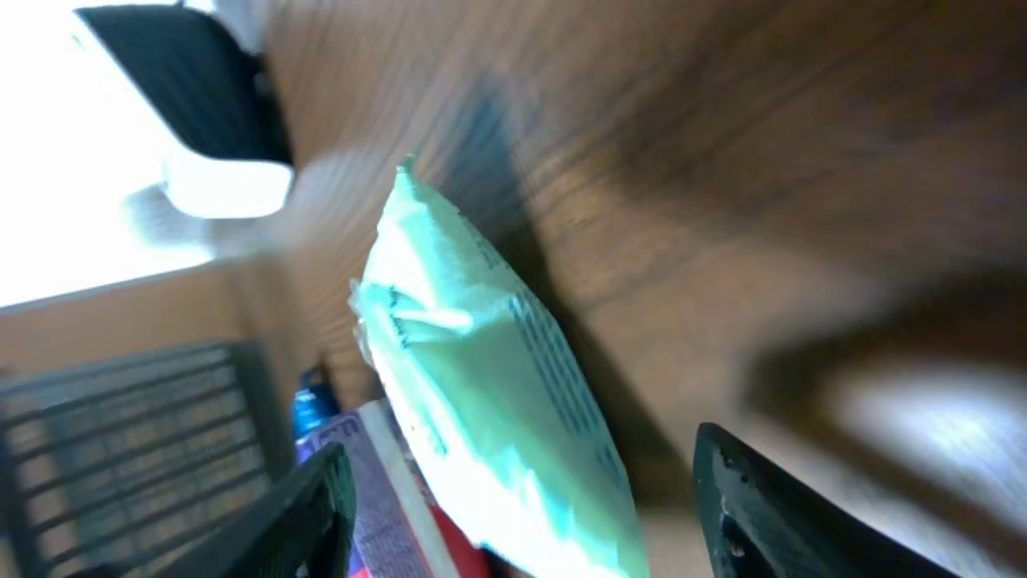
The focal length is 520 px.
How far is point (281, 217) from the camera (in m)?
0.38
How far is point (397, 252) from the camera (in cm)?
13.4
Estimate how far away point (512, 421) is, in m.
0.12
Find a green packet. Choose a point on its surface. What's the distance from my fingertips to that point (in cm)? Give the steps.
Where the fingertips would meet: pixel (507, 478), depth ≈ 9.5 cm
Green packet: pixel (466, 347), depth ≈ 12.5 cm
Forward = object depth - fingertip depth = 12.5 - 9.5 = 3.0 cm
Right of the fingertips ≈ -1.0 cm
Down from the fingertips ≈ -2.0 cm
Distance = √(forward² + right² + down²) = √(3.0² + (-1.0)² + (-2.0)²) = 3.7 cm
